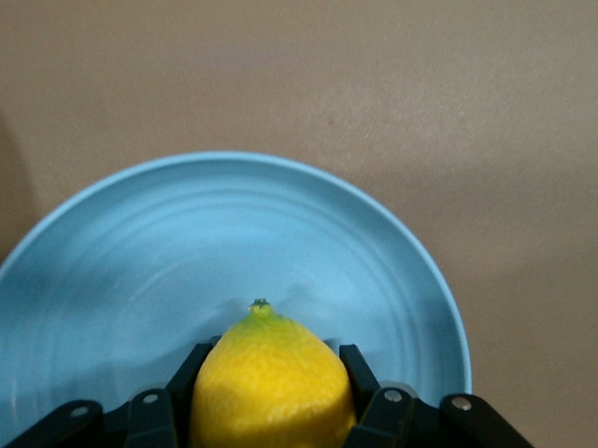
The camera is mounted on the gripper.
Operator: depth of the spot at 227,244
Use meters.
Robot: 0.157 m
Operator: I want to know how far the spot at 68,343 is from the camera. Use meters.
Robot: 0.151 m
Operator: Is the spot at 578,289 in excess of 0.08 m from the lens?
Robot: Yes
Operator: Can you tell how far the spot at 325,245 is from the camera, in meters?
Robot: 0.157 m
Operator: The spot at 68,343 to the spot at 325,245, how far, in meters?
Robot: 0.117 m
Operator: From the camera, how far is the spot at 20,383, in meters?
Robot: 0.143 m
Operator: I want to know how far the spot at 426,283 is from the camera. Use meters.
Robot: 0.149 m
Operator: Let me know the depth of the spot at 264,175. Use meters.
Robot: 0.143 m
